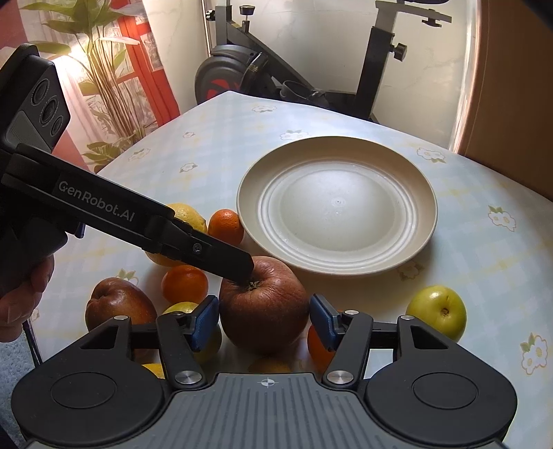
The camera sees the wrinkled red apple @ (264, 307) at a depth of 12.9cm.
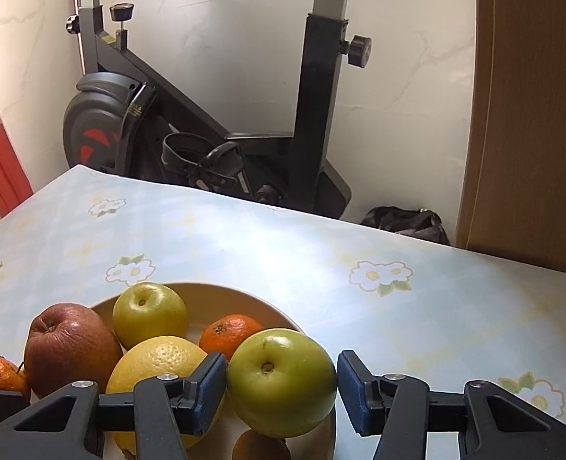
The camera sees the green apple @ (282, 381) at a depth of 12.1cm.
